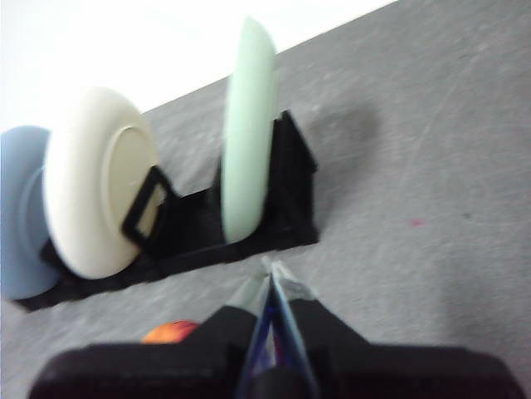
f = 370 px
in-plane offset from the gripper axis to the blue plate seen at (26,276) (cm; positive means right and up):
-26.0, -14.9
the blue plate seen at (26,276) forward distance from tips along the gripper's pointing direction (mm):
227
